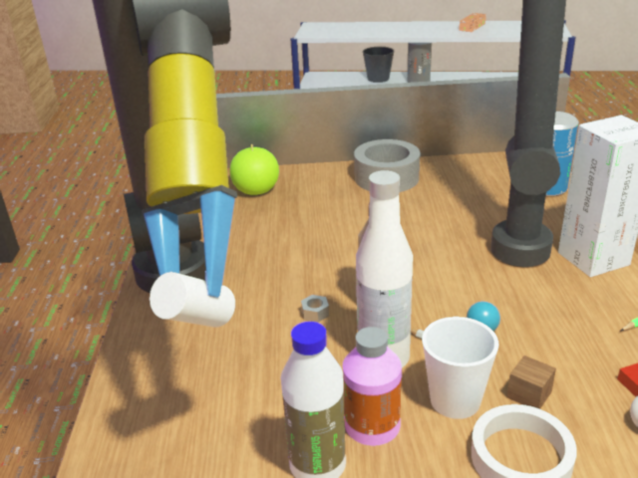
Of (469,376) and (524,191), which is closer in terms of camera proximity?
(469,376)

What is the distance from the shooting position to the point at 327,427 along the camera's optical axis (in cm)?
61.6

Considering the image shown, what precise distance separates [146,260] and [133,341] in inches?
5.17

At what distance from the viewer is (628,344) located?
0.801 meters

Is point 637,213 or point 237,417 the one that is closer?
point 237,417

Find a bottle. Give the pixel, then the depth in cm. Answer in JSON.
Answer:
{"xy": [385, 267], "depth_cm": 70.6}

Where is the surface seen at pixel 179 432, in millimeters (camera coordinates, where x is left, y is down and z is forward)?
(145, 202, 717)

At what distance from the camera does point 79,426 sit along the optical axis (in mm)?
731

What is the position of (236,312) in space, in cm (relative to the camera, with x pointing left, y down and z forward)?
(10.6, 9.4, 88.6)

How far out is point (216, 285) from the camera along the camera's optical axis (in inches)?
23.07

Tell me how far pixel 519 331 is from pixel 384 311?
200 millimetres

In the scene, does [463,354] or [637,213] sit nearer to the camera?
[463,354]

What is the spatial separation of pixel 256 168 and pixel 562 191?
49.0cm

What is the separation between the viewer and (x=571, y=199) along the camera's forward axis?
0.912 metres

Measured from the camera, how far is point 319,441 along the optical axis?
0.622 metres

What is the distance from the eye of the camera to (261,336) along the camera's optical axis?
844 mm

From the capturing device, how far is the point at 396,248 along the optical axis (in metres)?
0.704

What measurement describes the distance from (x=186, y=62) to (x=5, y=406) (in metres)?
1.460
